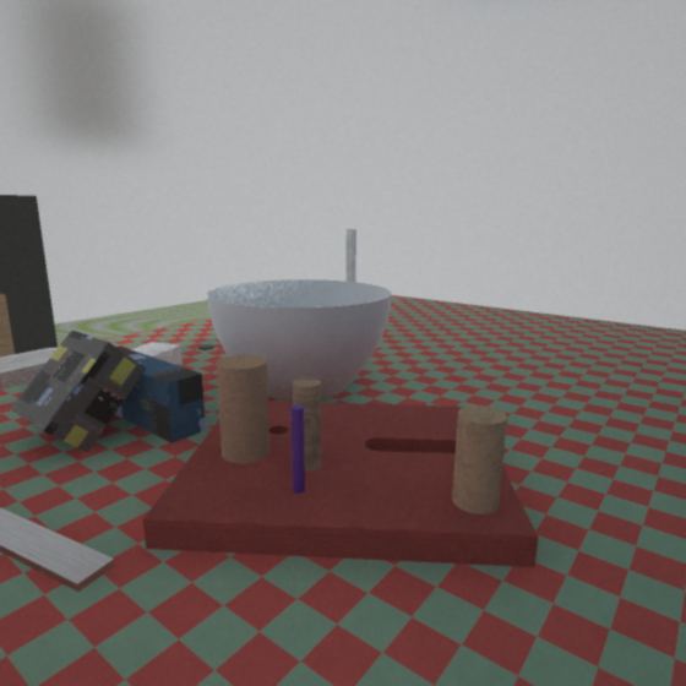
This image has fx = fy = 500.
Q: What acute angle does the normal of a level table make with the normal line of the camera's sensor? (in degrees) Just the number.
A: 75
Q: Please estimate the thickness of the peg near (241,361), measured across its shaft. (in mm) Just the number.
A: 30
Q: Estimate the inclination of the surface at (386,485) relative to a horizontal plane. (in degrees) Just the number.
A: 0
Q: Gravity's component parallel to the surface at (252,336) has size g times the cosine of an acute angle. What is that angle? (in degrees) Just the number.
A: 14
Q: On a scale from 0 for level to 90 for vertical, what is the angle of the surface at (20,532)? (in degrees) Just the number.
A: 0
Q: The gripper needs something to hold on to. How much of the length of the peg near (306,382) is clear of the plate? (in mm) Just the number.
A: 53
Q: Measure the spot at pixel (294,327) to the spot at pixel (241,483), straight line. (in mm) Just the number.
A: 148
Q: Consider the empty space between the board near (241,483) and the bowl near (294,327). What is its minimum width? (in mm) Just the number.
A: 27
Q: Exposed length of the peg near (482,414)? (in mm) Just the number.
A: 50
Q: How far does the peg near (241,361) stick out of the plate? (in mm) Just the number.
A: 61
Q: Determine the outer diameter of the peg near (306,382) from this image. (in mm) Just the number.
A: 17
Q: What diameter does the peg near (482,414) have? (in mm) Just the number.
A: 24
